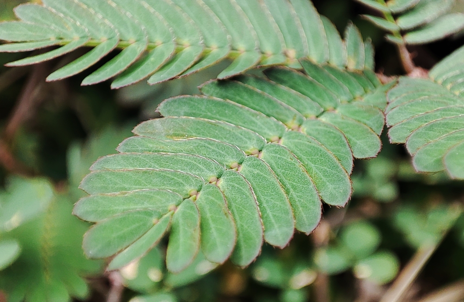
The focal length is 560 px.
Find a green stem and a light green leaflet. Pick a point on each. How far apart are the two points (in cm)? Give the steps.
Green stem: pixel (152, 46), depth ≈ 6.9 cm
Light green leaflet: pixel (238, 162), depth ≈ 6.0 cm
Difference across the image ≈ 1.8 cm
Depth difference = 6.9 - 6.0 = 0.9 cm
Distance = sqrt(difference across the image^2 + depth difference^2) = sqrt(1.8^2 + 0.9^2) = 2.0 cm
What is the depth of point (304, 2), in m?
0.075
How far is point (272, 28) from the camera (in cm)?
7.3
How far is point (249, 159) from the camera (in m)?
0.060
